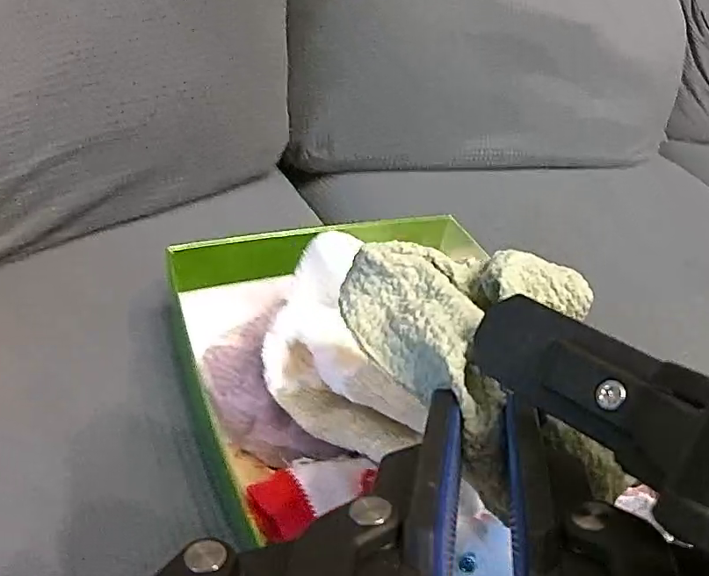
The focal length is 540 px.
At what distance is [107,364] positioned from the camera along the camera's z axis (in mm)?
319

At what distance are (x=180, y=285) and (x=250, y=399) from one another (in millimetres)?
100

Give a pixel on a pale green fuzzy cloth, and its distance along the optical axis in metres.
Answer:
[404, 313], 0.135 metres

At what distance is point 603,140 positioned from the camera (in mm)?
660

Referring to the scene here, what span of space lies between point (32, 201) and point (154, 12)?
0.548 feet

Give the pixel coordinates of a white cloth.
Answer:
(309, 349)

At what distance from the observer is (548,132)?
61.0cm

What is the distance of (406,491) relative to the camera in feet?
0.281

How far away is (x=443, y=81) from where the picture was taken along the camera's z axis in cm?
52.1

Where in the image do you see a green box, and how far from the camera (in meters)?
[184,277], 0.302 meters

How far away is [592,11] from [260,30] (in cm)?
43.1

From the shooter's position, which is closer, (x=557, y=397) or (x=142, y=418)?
(x=557, y=397)

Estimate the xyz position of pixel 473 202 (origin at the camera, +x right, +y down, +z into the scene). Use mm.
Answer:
(120, -88, 536)

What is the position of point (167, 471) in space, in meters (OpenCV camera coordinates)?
(-0.106, 0.098, 0.270)

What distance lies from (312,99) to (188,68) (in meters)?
0.136

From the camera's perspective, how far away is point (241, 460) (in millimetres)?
231

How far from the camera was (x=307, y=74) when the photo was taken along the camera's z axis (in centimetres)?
47.8

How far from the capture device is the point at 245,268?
31.8cm

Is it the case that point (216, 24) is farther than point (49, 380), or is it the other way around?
point (216, 24)
